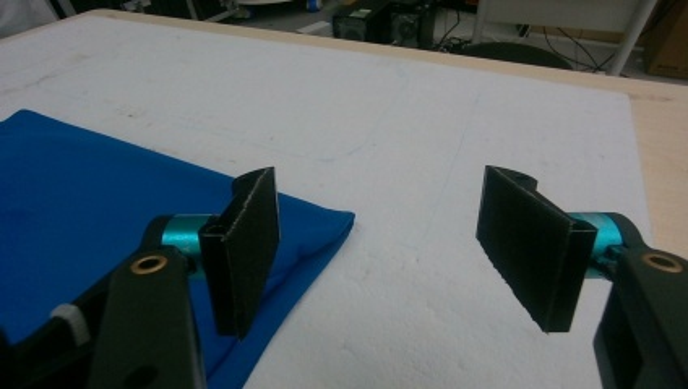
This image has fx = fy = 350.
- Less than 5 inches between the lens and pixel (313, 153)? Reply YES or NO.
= NO.
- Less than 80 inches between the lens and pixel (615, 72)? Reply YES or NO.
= YES.
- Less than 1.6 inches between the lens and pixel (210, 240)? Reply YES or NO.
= NO.
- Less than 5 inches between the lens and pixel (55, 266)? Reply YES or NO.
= NO.
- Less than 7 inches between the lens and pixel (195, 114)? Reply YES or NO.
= NO.
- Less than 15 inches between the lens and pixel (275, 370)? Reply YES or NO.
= YES.
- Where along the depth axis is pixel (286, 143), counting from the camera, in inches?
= 11.5
